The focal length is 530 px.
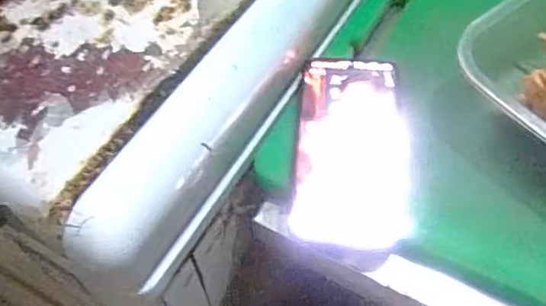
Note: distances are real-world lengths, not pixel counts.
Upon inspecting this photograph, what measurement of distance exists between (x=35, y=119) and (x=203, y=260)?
16.4 cm

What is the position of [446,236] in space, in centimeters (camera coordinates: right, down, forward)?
(12.1, 5.8, 36.8)

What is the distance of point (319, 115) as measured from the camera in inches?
16.32

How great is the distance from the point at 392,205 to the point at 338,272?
64 mm

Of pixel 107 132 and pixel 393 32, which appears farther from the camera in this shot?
pixel 393 32

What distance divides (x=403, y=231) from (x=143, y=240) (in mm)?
179

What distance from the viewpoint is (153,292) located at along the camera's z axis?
0.356 meters

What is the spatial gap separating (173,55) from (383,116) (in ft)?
0.536

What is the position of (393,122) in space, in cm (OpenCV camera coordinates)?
(9.2, -2.4, 40.2)

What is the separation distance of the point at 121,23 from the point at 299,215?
0.195 meters

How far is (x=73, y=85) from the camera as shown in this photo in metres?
0.358

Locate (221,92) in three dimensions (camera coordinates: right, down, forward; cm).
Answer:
(-3.5, -4.2, 36.4)

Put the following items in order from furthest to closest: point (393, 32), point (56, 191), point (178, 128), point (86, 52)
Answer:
point (393, 32)
point (86, 52)
point (178, 128)
point (56, 191)

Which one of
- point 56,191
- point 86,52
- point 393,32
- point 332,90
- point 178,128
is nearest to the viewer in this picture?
point 56,191

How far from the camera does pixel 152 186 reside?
0.323m

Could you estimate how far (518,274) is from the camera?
1.153 ft

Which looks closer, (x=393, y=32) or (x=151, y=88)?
(x=151, y=88)

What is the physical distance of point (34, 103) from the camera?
34.9cm

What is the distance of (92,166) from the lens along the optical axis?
1.038ft

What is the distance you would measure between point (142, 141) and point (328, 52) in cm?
21.1

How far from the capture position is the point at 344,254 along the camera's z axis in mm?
379

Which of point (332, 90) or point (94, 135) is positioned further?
point (332, 90)

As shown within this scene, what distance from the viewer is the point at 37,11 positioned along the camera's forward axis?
1.330ft
